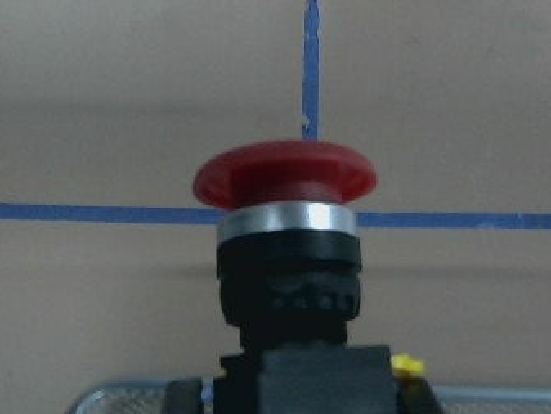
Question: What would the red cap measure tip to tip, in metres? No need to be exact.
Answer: Around 0.04 metres.

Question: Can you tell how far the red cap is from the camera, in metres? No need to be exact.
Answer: Around 0.17 metres.

